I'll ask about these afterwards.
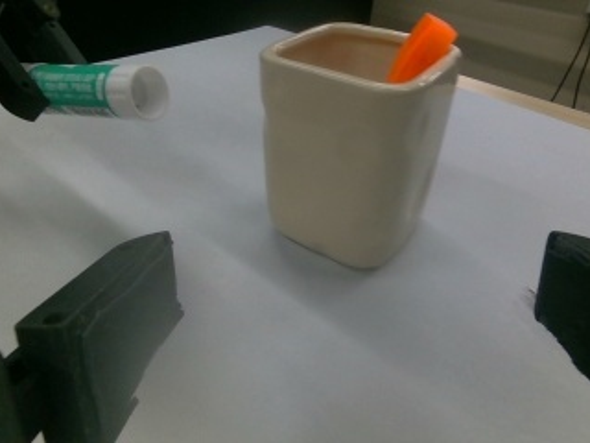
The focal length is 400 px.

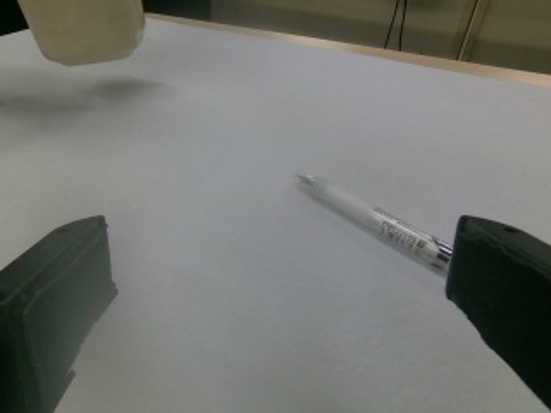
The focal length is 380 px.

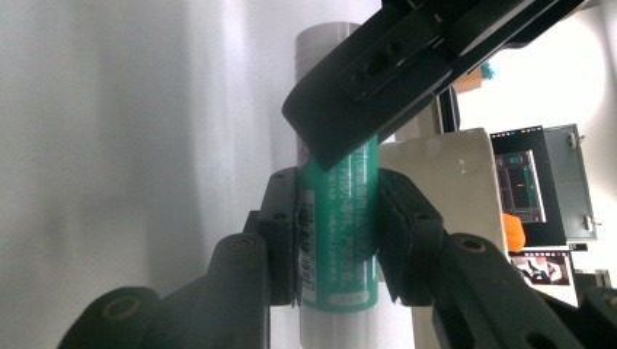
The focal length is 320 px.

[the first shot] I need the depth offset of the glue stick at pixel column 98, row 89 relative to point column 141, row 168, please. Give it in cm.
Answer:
-12.2cm.
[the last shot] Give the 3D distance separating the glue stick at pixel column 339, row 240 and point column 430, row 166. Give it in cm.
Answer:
10.0cm.
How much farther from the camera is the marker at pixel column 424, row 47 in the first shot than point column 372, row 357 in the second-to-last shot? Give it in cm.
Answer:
3.5cm.
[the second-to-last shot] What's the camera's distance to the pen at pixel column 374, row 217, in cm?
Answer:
19.9cm.
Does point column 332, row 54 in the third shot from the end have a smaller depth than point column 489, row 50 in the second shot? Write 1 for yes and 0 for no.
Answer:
1
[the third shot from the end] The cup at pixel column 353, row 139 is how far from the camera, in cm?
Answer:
16.9cm.
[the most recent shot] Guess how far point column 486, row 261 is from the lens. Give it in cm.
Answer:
6.2cm.
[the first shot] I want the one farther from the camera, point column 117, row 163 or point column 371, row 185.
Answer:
Point column 117, row 163.
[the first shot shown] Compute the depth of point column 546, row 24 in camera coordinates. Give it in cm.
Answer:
118.3cm.
